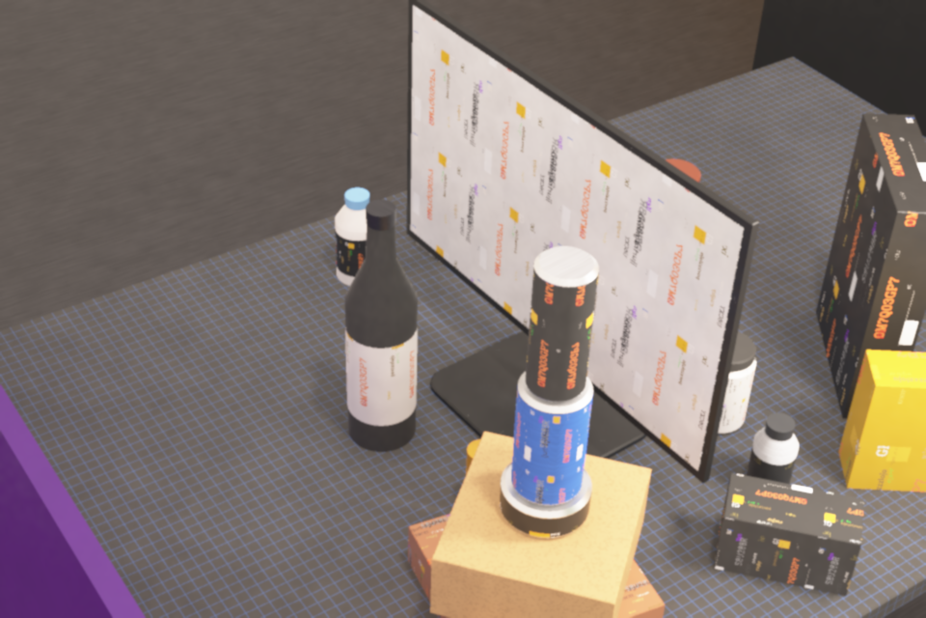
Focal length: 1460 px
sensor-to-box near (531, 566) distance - 4 ft
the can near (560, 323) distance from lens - 4 ft
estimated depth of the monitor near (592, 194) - 5 ft
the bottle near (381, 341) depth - 5 ft
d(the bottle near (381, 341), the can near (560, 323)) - 1 ft
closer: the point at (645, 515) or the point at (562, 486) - The point at (562, 486)
